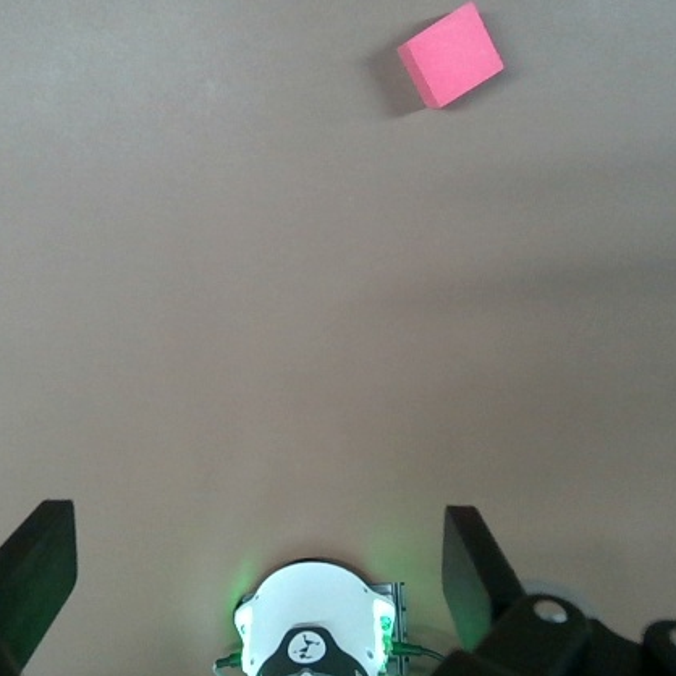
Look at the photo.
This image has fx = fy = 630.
Question: Would the hand remain short of the red cube following a 500 millimeters forward move along its axis? Write 1 for yes and 0 for no.
Answer: 0

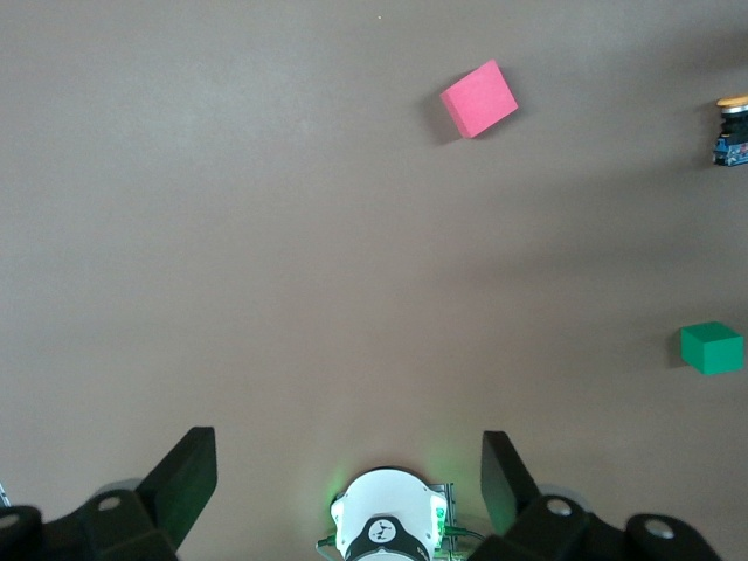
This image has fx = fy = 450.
Question: Would the hand remain short of the red cube following a 200 millimeters forward move along its axis? Write 1 for yes and 0 for no.
Answer: 1

